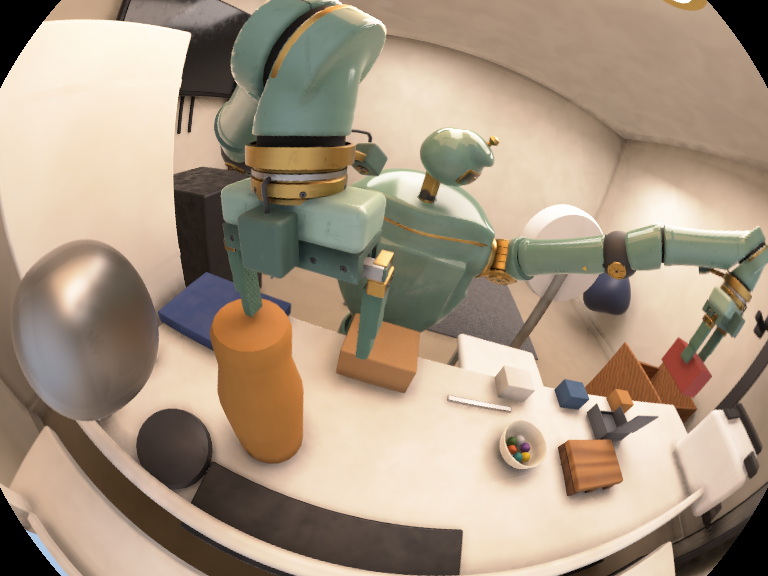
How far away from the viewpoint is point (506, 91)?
244.0 cm

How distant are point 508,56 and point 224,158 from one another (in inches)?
133.79

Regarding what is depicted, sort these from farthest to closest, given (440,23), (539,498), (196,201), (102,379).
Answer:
(440,23), (196,201), (539,498), (102,379)

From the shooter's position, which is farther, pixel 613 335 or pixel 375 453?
pixel 613 335

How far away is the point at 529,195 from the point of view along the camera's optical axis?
3104mm

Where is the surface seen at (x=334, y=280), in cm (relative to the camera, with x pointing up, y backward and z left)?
(6.3, -217.1, 41.7)

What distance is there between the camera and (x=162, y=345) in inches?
17.36

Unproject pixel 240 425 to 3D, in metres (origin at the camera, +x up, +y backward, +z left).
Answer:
(-0.169, -0.256, 0.176)

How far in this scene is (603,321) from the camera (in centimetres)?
247.9

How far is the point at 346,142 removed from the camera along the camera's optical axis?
0.161 meters

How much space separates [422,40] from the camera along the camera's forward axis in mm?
2249

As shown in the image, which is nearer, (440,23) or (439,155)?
(439,155)

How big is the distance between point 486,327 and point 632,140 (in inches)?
143.28

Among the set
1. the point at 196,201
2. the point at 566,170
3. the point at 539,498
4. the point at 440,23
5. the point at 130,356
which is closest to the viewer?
the point at 130,356

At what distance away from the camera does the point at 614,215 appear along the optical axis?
2551mm

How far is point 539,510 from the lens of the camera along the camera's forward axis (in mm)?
327

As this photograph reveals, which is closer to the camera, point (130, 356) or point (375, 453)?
point (130, 356)

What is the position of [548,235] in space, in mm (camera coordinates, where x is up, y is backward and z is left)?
(264, -1116, -828)

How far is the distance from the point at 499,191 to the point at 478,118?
104.0 centimetres

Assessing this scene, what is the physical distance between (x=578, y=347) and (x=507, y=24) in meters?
3.313

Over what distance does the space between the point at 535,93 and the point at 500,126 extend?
75.6 centimetres

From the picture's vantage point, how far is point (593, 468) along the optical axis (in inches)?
14.49

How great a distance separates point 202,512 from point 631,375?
2258 mm
